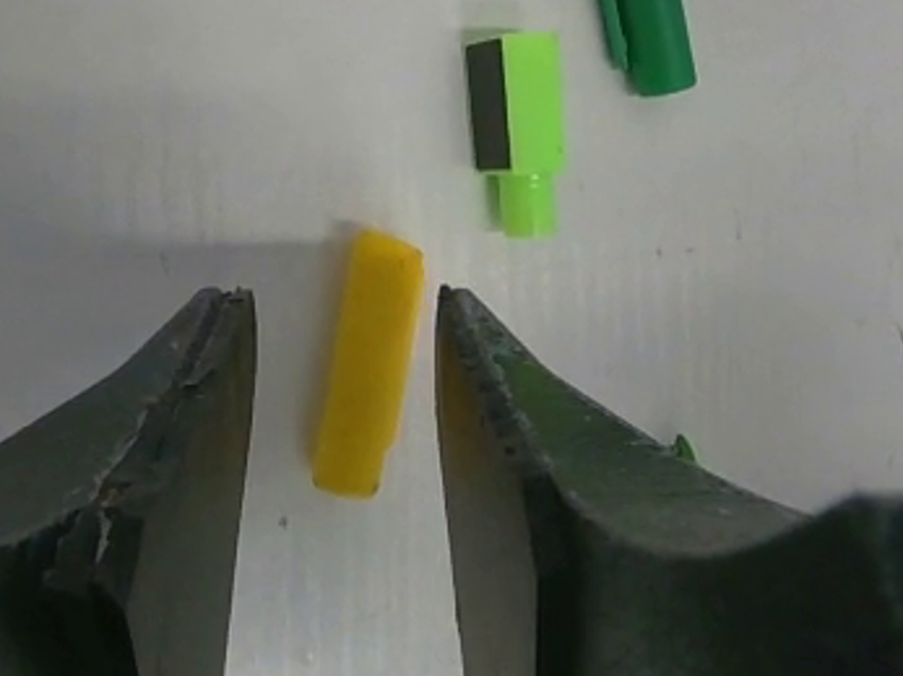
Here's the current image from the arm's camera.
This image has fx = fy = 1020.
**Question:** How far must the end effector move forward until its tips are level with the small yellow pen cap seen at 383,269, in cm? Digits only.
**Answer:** 1.2

